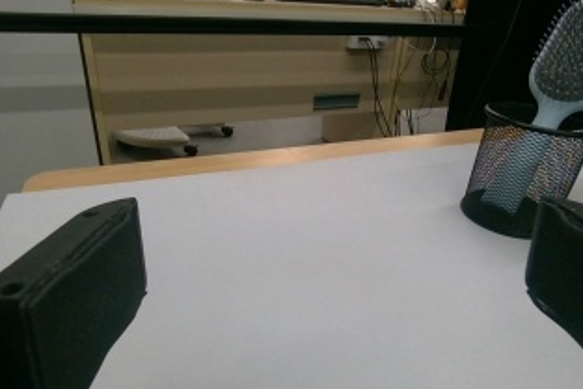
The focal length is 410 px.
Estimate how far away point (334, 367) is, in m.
0.219
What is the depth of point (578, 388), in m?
0.214
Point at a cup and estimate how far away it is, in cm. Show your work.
Pixel: (529, 157)
Endpoints: (513, 234), (540, 128)
Span in pixels = √((540 − 513)² + (234 − 128)²) = 109 px
Physical span ≈ 9.3 cm
Depth = focal length × physical span ÷ span in pixels = 410 × 9.3 ÷ 109 = 35.0 cm
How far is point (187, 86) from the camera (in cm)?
140.0
